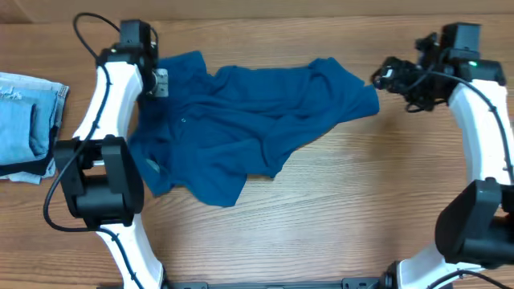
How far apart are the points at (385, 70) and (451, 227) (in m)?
0.36
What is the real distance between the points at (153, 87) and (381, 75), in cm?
47.5
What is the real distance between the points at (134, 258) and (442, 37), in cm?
64.7
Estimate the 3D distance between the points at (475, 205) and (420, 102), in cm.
35.2
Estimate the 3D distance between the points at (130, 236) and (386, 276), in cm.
47.8
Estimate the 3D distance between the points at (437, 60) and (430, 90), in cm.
5.9
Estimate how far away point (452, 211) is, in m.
0.48
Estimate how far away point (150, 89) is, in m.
0.78
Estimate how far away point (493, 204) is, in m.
0.43
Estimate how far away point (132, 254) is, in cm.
59.0
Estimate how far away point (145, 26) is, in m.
0.72
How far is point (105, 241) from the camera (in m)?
0.57
